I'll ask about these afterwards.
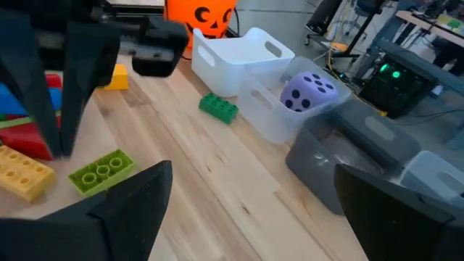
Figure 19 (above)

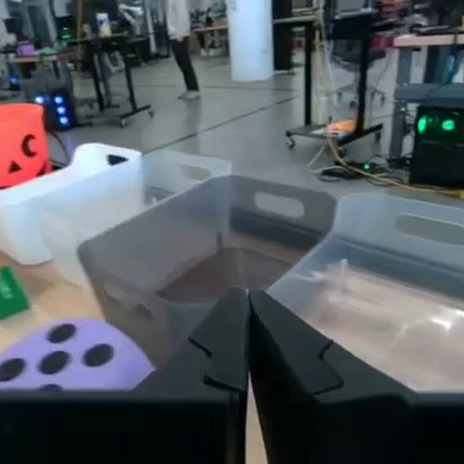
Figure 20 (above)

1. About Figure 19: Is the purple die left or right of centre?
right
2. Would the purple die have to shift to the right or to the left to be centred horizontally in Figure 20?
right
